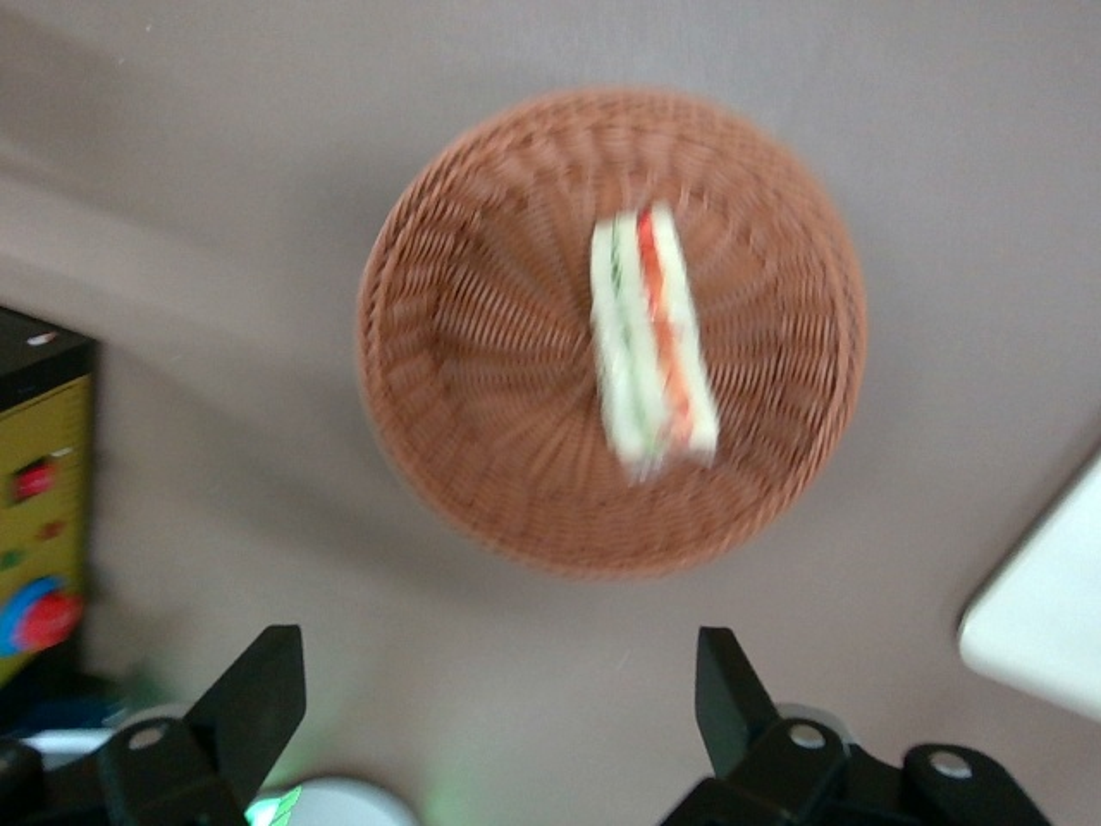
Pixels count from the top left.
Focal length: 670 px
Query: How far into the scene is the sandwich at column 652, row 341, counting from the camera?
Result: Approx. 34.2 cm.
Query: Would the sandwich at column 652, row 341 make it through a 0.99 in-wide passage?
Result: No.
